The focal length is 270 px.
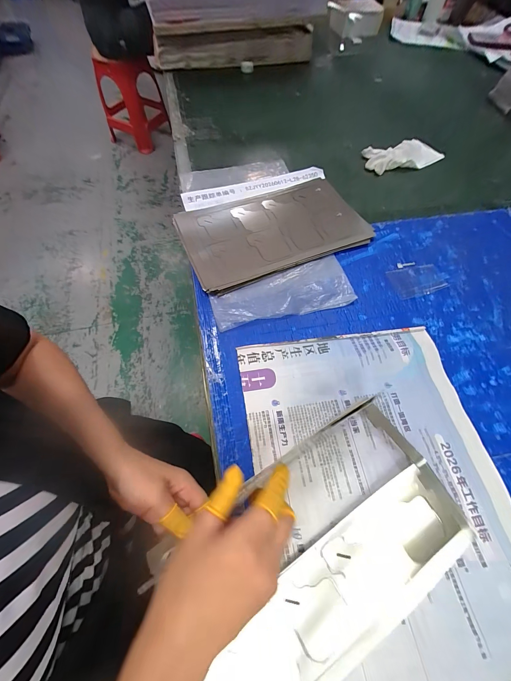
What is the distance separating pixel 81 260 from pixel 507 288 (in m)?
1.74

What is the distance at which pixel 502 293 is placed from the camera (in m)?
0.42

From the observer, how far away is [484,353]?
1.228ft

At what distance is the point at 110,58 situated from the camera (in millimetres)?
1502

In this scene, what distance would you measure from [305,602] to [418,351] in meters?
0.32

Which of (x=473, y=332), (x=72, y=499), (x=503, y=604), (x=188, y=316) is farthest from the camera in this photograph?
(x=188, y=316)

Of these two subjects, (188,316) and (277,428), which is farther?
(188,316)

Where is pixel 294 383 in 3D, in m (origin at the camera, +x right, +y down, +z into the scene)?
(0.050, 0.056, 0.344)

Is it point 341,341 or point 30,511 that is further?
point 341,341

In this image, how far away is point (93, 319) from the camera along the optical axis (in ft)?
4.22

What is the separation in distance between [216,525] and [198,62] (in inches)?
44.39

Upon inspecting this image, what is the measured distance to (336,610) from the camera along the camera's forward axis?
0.806 ft

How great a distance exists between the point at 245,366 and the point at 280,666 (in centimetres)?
28.5

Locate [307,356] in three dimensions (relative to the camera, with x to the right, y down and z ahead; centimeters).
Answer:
(7.1, 2.3, 36.4)

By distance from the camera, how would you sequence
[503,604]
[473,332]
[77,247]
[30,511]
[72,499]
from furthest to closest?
[77,247] → [473,332] → [503,604] → [72,499] → [30,511]

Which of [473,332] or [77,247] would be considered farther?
[77,247]

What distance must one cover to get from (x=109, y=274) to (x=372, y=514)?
1.53 meters

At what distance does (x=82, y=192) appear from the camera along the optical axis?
1.74 meters

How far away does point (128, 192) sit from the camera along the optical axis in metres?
1.71

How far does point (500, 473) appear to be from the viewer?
0.31 m

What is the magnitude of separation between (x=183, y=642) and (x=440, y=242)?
0.60 meters

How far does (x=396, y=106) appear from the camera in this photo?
2.726 ft

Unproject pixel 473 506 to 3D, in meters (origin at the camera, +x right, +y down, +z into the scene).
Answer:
(0.238, 0.181, 0.287)
